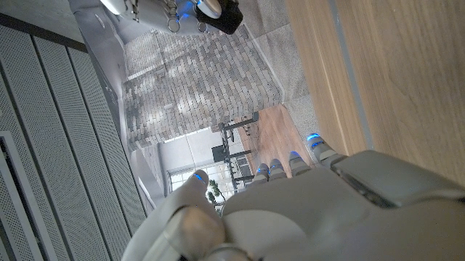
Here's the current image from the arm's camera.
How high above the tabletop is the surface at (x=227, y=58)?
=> roughly 8.7 in
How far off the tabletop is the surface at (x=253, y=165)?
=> roughly 9.7 in
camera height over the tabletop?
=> roughly 5.2 in
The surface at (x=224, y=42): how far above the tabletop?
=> roughly 8.5 in
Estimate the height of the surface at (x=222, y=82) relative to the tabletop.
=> roughly 10.5 in
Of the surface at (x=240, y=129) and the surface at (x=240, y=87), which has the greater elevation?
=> the surface at (x=240, y=129)
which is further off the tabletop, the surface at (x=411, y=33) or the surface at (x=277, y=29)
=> the surface at (x=277, y=29)
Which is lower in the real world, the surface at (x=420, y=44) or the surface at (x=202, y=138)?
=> the surface at (x=420, y=44)
